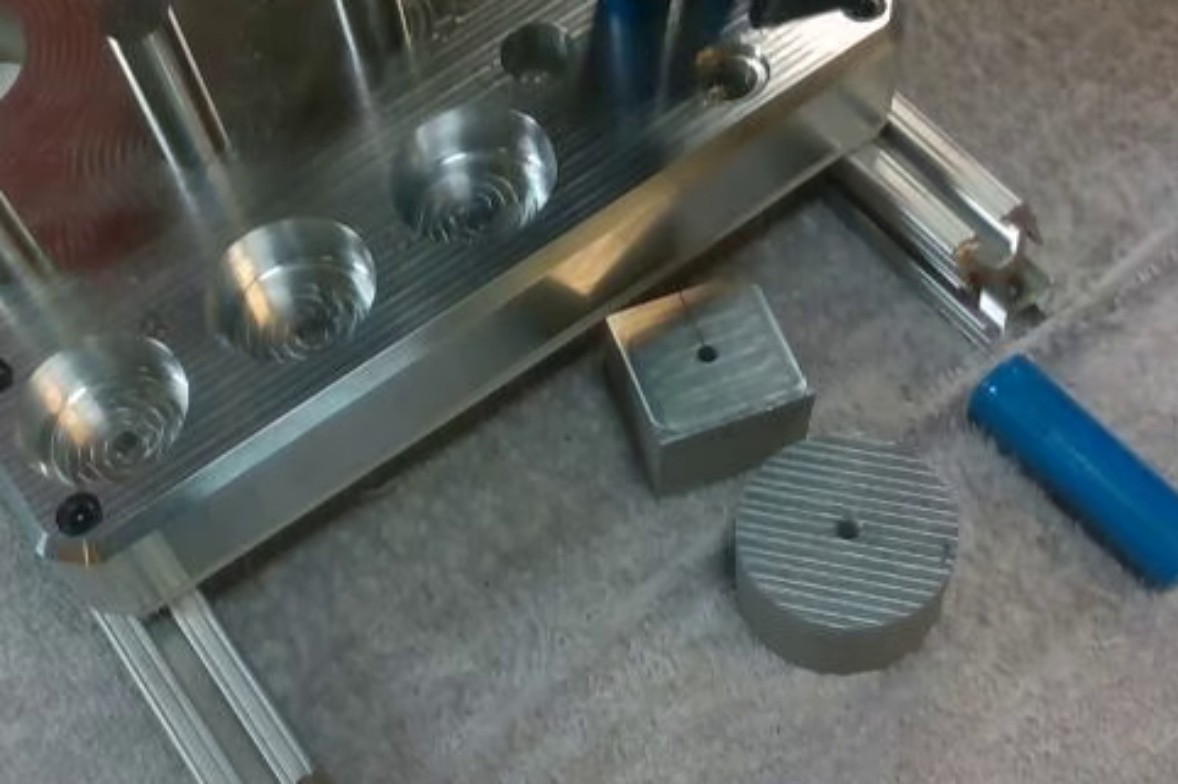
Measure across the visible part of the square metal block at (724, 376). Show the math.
True size ~ 4.1 cm
Opposite edges: (626, 411), (790, 353)
Size in pixels = sqrt((790 - 626)**2 + (411 - 353)**2) = 174 px
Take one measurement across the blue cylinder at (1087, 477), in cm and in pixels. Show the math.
True size ~ 1.9 cm
Opposite edges: (1064, 504), (1119, 442)
Size in pixels = sqrt((1119 - 1064)**2 + (504 - 442)**2) = 83 px
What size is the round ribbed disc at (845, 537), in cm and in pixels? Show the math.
True size ~ 5.4 cm
Opposite edges: (845, 438), (845, 672)
Size in pixels = 672 - 438 = 234 px
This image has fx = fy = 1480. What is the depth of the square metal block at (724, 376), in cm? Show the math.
Depth = focal length * true size / size in pixels = 1480 * 4.1 / 174 = 34.9 cm
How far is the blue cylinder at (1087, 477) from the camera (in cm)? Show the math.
Depth = focal length * true size / size in pixels = 1480 * 1.9 / 83 = 33.9 cm
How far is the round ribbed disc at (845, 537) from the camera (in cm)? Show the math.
Depth = focal length * true size / size in pixels = 1480 * 5.4 / 234 = 34.2 cm
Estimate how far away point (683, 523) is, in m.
0.373
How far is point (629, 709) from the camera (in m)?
0.354
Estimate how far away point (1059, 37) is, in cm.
42.2
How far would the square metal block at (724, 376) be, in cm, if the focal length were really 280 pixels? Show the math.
Depth = focal length * true size / size in pixels = 280 * 4.1 / 174 = 6.6 cm
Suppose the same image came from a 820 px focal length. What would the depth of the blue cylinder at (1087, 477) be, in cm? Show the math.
Depth = focal length * true size / size in pixels = 820 * 1.9 / 83 = 18.8 cm
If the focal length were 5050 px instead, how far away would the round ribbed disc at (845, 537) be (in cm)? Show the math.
Depth = focal length * true size / size in pixels = 5050 * 5.4 / 234 = 116.5 cm
